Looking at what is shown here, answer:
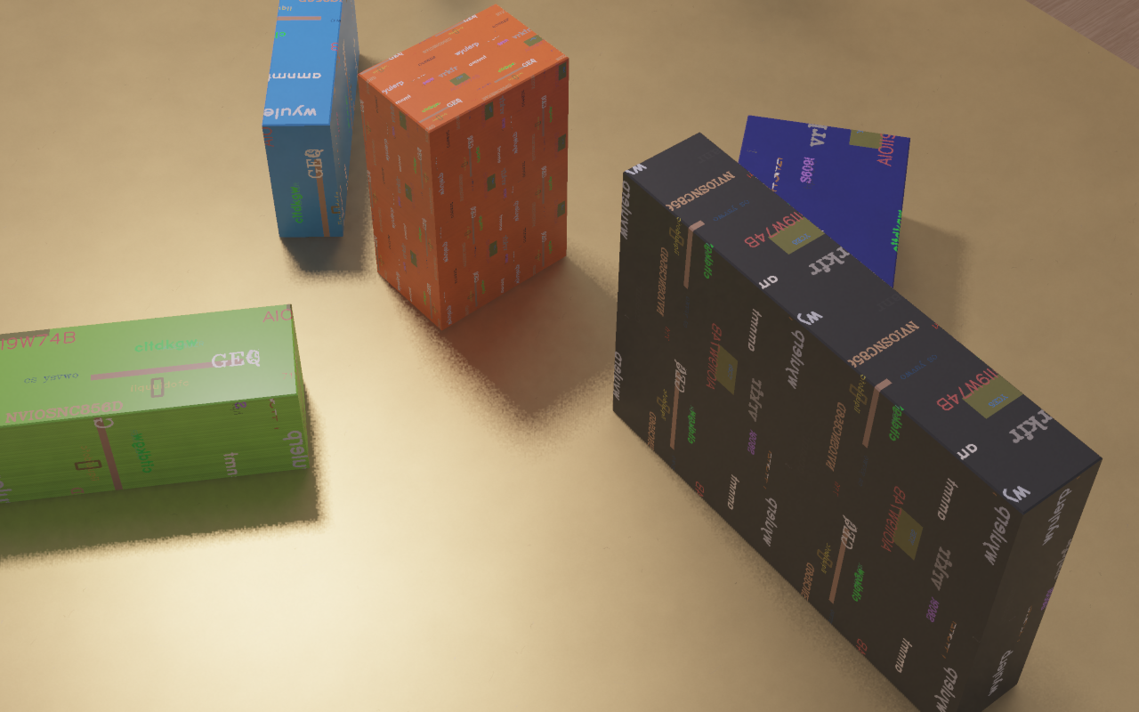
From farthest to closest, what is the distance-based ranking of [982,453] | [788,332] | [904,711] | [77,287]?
[77,287], [904,711], [788,332], [982,453]

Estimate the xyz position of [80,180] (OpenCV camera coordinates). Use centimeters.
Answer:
(-31.7, -11.4, 113.6)

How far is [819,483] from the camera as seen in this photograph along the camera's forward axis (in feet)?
2.817

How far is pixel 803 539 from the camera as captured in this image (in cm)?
89.8

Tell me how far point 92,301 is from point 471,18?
28.9cm

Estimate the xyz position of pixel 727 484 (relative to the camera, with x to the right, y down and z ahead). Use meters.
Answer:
(0.084, 0.069, 0.937)

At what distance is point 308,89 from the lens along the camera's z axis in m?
1.056

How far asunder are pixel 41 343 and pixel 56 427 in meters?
0.058

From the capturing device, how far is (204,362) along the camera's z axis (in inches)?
37.29

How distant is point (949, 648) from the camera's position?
831mm

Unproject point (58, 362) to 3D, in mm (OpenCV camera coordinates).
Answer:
(-276, 4, 946)

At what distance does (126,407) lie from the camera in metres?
0.926

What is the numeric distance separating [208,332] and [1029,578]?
453 mm

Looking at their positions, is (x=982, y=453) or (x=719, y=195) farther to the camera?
(x=719, y=195)

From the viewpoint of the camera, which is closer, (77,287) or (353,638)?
(353,638)

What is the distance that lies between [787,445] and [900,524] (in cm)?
7.6

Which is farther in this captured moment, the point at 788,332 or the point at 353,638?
the point at 353,638

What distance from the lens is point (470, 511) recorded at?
96.2 centimetres

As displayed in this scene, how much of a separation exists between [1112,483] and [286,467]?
1.512 feet

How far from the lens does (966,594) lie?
797mm

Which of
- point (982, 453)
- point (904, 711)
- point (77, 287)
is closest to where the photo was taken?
point (982, 453)

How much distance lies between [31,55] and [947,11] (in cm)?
64.9

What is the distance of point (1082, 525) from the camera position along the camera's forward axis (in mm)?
960
